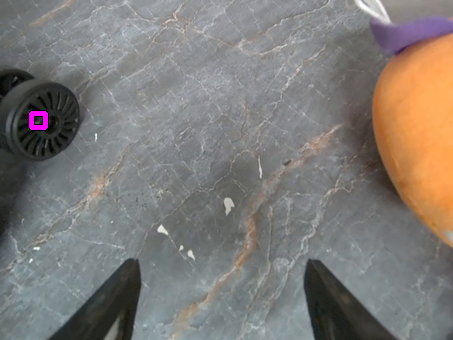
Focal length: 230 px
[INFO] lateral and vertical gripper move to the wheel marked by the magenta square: Left by 12.2 cm, up by 3.1 cm
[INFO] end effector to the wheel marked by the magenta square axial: 7.3 cm
